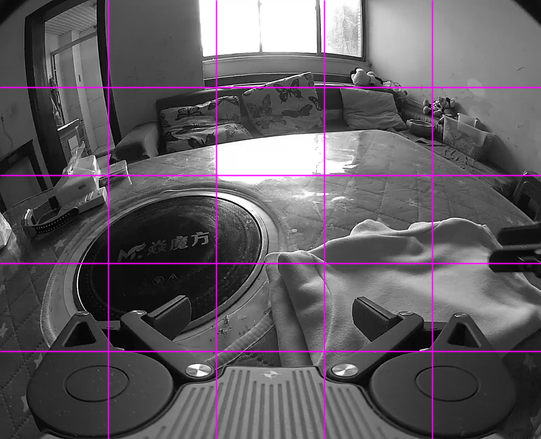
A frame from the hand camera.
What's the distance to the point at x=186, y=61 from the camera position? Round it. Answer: The camera sees the point at x=186, y=61 at a depth of 1.5 m.
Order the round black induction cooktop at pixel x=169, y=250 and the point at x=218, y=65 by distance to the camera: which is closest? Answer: Of the round black induction cooktop at pixel x=169, y=250 and the point at x=218, y=65, nearest the camera position is the round black induction cooktop at pixel x=169, y=250.
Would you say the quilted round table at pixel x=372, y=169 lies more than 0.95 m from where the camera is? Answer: no
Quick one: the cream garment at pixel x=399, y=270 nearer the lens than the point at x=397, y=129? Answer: yes
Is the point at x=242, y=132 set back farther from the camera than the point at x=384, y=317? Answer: yes
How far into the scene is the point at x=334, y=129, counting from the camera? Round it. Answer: The depth of the point at x=334, y=129 is 1.8 m.
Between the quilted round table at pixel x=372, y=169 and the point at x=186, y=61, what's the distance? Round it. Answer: A straight line from the quilted round table at pixel x=372, y=169 to the point at x=186, y=61 would be 1.9 m long.
